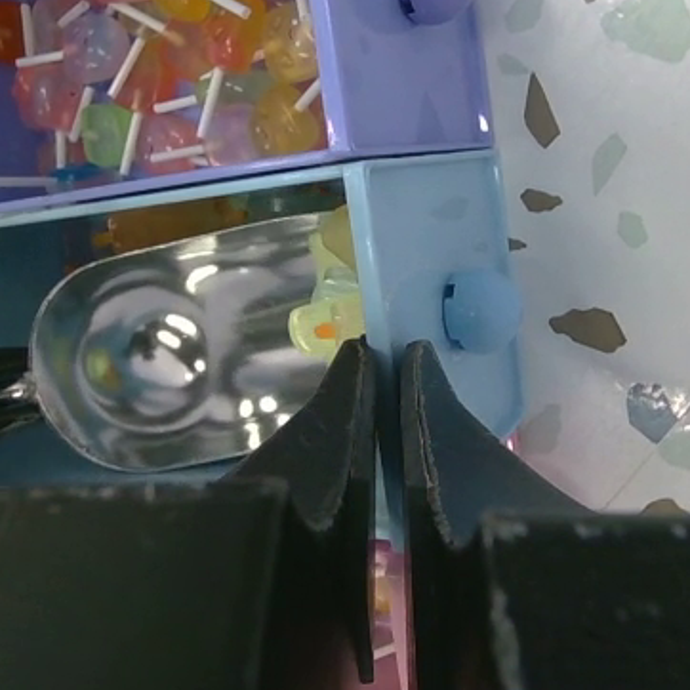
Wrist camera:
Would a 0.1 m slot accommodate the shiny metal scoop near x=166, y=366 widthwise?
Yes.
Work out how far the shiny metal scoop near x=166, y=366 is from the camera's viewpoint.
0.20 m.
